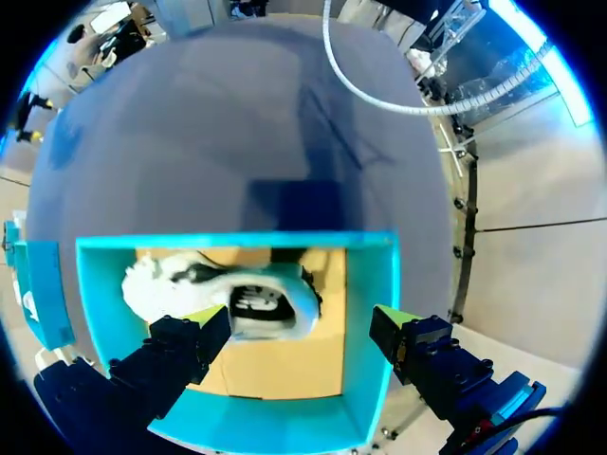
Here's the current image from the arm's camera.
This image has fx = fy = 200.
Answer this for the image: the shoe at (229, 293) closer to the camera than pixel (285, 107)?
yes
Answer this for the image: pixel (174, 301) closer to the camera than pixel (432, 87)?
yes
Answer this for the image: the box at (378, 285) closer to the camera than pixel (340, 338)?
yes
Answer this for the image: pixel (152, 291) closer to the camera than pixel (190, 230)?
yes
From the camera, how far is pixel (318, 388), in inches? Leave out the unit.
11.0
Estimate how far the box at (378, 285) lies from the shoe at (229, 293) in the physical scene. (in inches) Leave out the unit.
5.9
